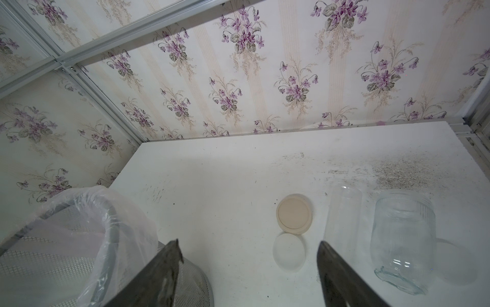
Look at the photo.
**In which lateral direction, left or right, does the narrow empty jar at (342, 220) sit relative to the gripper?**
right

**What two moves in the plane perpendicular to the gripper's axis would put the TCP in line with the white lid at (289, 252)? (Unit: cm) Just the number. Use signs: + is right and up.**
(8.8, -25.0)

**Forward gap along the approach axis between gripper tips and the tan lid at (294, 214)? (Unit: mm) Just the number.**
239

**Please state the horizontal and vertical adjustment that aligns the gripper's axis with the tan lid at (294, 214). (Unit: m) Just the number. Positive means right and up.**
(0.109, -0.212)

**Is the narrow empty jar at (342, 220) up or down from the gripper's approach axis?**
down

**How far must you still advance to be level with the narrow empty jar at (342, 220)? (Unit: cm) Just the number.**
20.9

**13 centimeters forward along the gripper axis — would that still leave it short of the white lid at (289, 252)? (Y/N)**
Y

